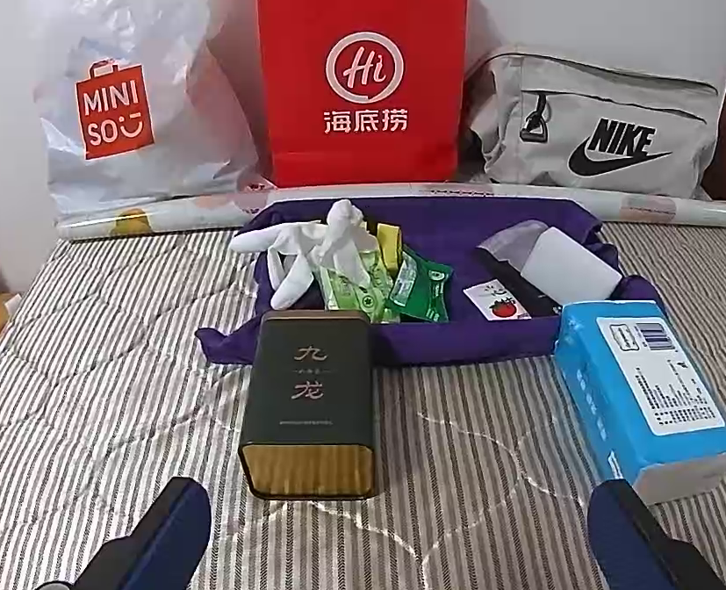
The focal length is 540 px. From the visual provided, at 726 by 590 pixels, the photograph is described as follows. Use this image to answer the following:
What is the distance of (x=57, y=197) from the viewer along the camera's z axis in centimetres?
57.9

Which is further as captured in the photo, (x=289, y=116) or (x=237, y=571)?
(x=289, y=116)

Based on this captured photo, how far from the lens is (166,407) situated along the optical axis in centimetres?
39.7

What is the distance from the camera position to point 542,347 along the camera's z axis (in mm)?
427

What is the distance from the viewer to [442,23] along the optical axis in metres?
0.54

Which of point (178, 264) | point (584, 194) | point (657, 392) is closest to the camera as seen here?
point (657, 392)

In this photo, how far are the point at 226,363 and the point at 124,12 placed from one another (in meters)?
0.38

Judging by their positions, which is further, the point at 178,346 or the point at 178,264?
the point at 178,264

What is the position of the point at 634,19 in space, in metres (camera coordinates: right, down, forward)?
(0.382, -0.410, 0.638)

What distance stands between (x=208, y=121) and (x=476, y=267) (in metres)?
0.32

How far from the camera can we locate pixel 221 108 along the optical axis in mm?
563

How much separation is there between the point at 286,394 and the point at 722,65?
32.98 inches

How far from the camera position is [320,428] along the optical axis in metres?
0.30

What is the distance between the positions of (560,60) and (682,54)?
0.28 metres

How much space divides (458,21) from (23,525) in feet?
2.05

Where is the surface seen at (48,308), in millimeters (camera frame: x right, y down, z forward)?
(-328, 8, 495)

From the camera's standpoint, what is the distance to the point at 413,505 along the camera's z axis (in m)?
0.33

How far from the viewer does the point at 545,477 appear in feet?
1.12

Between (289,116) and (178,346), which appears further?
(289,116)

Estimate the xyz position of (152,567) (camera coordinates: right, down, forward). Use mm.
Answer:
(-39, 48, 83)

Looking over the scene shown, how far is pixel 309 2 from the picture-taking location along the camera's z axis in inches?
20.26

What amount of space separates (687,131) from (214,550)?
698 mm

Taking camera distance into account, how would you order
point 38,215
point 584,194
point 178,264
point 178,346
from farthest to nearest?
point 38,215 → point 584,194 → point 178,264 → point 178,346
